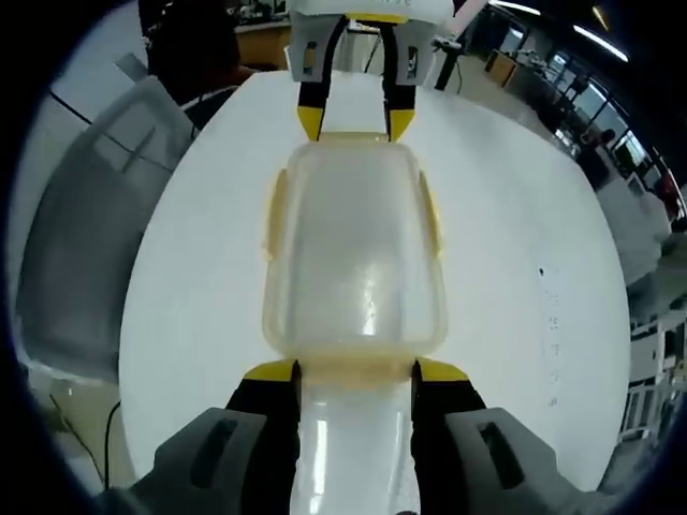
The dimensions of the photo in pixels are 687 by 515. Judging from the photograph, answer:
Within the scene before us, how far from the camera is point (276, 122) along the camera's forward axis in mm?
313

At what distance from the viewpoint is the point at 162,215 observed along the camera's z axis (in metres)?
0.230

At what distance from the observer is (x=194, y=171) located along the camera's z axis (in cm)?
26.2

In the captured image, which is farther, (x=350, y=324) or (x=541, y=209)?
(x=541, y=209)

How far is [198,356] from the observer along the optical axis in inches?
7.07

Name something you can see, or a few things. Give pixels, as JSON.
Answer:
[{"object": "grey chair", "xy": [86, 236]}]

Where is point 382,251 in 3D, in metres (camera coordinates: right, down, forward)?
(0.027, -0.009, 0.203)

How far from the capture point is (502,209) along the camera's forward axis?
300mm

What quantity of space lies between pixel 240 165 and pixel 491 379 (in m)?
0.425

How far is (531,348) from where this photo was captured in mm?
221

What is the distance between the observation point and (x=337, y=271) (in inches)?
7.56

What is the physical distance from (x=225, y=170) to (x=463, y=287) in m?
0.347

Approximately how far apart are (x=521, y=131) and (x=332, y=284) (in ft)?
2.349

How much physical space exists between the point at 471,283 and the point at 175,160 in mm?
491

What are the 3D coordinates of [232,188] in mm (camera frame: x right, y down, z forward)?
(-157, -96, 256)

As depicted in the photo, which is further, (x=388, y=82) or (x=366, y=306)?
(x=366, y=306)

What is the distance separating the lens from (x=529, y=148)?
41.9 cm

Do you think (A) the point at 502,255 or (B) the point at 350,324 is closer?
(B) the point at 350,324
